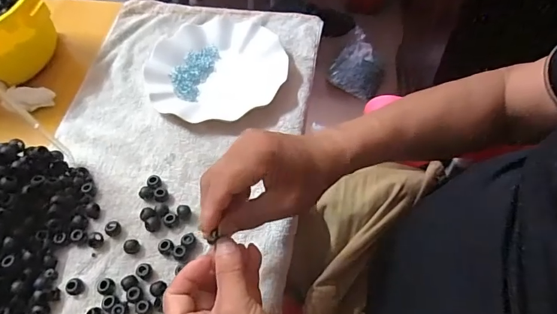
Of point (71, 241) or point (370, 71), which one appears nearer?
point (71, 241)

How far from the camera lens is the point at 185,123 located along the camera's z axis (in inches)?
19.10

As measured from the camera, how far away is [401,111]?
40.1 cm

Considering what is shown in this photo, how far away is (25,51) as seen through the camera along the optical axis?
20.53 inches

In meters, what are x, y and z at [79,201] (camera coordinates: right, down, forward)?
(-0.211, 0.047, 0.433)

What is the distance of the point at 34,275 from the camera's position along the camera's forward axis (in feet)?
1.276

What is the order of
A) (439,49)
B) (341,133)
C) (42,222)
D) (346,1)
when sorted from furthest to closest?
(346,1), (439,49), (42,222), (341,133)

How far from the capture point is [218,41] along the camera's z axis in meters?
0.592

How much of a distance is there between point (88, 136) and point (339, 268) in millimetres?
333

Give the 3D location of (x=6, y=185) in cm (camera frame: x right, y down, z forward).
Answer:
(-26.9, 2.8, 40.4)

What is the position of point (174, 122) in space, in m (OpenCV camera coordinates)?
(-0.124, -0.041, 0.488)

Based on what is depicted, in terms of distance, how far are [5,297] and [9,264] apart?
0.096ft

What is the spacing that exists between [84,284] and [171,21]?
387 millimetres

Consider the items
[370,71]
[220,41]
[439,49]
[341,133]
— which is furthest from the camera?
[370,71]

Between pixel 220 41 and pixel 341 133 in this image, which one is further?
pixel 220 41

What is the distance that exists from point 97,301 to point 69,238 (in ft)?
0.242

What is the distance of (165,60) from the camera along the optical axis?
0.539 metres

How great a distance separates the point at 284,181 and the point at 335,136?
0.076 m

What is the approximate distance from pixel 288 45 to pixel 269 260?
317 millimetres

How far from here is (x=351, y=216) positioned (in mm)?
469

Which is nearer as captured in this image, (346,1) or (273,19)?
(273,19)

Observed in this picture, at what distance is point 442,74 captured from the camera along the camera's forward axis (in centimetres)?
96.9

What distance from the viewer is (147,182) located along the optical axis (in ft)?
1.471
